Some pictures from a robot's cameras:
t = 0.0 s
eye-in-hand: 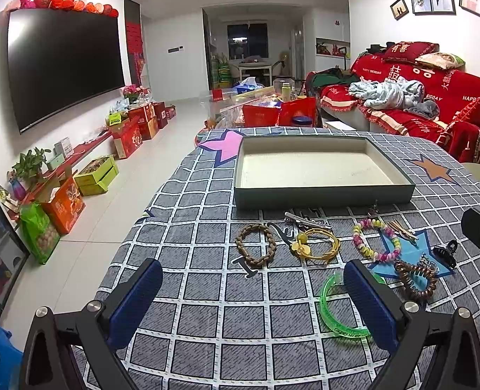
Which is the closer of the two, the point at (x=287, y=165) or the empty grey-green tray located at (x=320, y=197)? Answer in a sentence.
For the point at (x=287, y=165) versus the empty grey-green tray located at (x=320, y=197), closer to the camera is the empty grey-green tray located at (x=320, y=197).
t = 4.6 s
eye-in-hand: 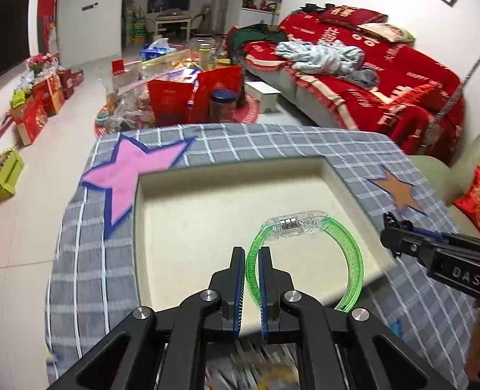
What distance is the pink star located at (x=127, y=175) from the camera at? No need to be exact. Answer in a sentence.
The camera sees the pink star located at (x=127, y=175) at a depth of 311 mm.
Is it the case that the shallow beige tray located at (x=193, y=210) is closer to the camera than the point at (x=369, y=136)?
yes
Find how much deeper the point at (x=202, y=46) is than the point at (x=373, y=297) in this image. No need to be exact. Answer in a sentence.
Along the depth axis, the point at (x=202, y=46) lies beyond the point at (x=373, y=297) by 665 mm.
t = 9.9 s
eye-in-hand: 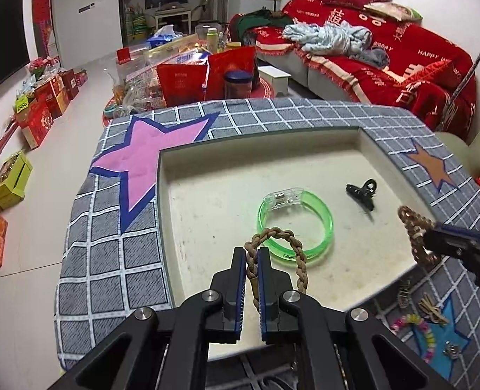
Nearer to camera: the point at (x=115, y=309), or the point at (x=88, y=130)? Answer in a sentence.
Between the point at (x=115, y=309) and the point at (x=88, y=130), the one closer to the camera is the point at (x=115, y=309).
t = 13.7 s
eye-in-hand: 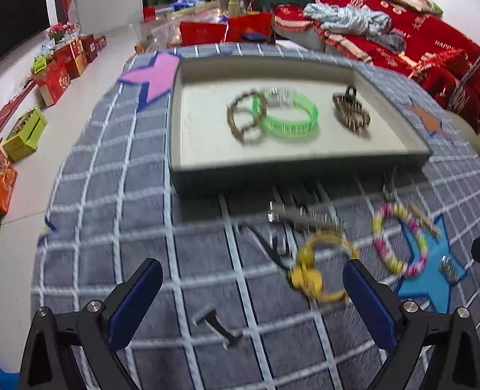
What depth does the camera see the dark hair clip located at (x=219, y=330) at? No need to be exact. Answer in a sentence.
From the viewpoint of this photo, the dark hair clip located at (x=219, y=330) is 117 mm away.
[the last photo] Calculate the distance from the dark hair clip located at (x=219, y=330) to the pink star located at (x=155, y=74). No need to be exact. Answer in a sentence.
As the crow flies, the dark hair clip located at (x=219, y=330) to the pink star located at (x=155, y=74) is 357 mm.
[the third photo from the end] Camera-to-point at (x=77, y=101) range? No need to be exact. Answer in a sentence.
In camera coordinates, the point at (x=77, y=101) has a depth of 1764 mm.
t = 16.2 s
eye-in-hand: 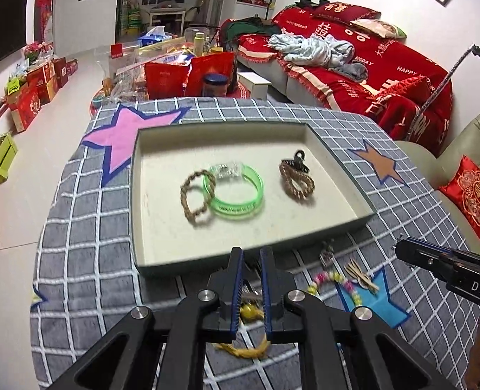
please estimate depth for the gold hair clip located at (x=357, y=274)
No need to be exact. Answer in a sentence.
Seen from the camera, the gold hair clip located at (x=357, y=274) lies at a depth of 221 mm.
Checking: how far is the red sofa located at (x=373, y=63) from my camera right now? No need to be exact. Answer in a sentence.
The scene depth at the red sofa located at (x=373, y=63) is 1273 mm.
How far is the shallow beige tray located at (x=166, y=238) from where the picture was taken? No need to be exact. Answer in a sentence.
The distance between the lens and the shallow beige tray located at (x=166, y=238) is 218 mm.
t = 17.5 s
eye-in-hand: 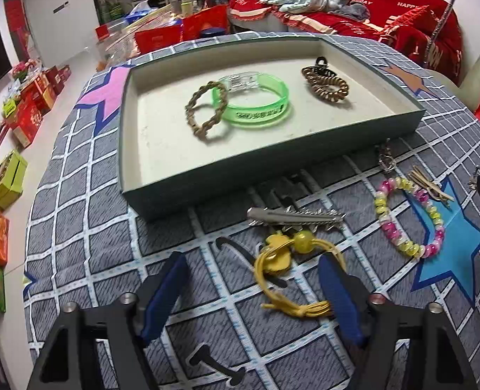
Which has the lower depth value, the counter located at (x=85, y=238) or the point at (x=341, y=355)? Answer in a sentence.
Of the counter located at (x=85, y=238) and the point at (x=341, y=355), the camera is closer to the point at (x=341, y=355).
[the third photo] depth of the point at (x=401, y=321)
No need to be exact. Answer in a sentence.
Relative to the camera, the point at (x=401, y=321) sits at a depth of 135 mm.
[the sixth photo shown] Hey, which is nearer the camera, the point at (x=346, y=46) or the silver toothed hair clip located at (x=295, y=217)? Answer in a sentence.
Of the point at (x=346, y=46) and the silver toothed hair clip located at (x=295, y=217), the camera is closer to the silver toothed hair clip located at (x=295, y=217).
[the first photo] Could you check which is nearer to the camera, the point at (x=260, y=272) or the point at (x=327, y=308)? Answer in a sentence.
Between the point at (x=327, y=308) and the point at (x=260, y=272), the nearer to the camera turns out to be the point at (x=327, y=308).
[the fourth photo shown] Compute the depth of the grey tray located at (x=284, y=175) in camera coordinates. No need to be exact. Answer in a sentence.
The grey tray located at (x=284, y=175) appears at a camera distance of 169 mm.
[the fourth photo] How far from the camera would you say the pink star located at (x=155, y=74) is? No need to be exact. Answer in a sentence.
Looking through the camera, the pink star located at (x=155, y=74) is about 296 mm away.
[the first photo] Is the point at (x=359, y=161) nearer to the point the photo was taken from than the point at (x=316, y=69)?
yes
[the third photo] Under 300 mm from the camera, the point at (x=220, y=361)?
yes
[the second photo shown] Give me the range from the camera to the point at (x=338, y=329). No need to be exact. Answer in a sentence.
In camera coordinates, the point at (x=338, y=329) has a depth of 60 mm.
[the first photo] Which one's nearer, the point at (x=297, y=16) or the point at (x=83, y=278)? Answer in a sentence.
Between the point at (x=297, y=16) and the point at (x=83, y=278), the lens is nearest to the point at (x=83, y=278).
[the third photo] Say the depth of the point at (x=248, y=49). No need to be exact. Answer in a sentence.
The image puts the point at (x=248, y=49) at a depth of 638 mm.
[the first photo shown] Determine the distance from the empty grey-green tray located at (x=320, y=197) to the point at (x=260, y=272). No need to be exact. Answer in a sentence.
The estimated distance from the point at (x=260, y=272) to the empty grey-green tray located at (x=320, y=197) is 138 mm.
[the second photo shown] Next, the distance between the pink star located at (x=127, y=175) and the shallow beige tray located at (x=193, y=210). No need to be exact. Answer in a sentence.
The distance separating the pink star located at (x=127, y=175) and the shallow beige tray located at (x=193, y=210) is roughly 133 mm.
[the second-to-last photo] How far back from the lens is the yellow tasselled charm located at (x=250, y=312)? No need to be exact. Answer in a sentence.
The yellow tasselled charm located at (x=250, y=312) lies at roughly 179 mm from the camera.
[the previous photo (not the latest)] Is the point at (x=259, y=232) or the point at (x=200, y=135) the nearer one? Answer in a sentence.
Between the point at (x=259, y=232) and the point at (x=200, y=135), the one that comes first in depth is the point at (x=259, y=232).
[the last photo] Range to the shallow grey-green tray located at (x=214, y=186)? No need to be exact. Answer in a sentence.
The distance between the lens and the shallow grey-green tray located at (x=214, y=186) is 136 mm.
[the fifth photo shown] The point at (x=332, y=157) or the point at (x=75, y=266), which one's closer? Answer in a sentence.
Depth-wise, of the point at (x=75, y=266) and the point at (x=332, y=157), the nearer is the point at (x=75, y=266).
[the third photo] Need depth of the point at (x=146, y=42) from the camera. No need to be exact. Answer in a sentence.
The camera sees the point at (x=146, y=42) at a depth of 769 mm.
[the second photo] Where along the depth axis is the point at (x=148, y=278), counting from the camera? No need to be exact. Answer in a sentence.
The image puts the point at (x=148, y=278) at a depth of 209 mm.
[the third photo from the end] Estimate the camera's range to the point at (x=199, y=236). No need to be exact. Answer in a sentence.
The camera is separated from the point at (x=199, y=236) by 152 mm.
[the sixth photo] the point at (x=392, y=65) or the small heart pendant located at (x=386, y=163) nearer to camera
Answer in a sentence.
Comparing the point at (x=392, y=65) with the small heart pendant located at (x=386, y=163), the nearer to the camera is the small heart pendant located at (x=386, y=163).
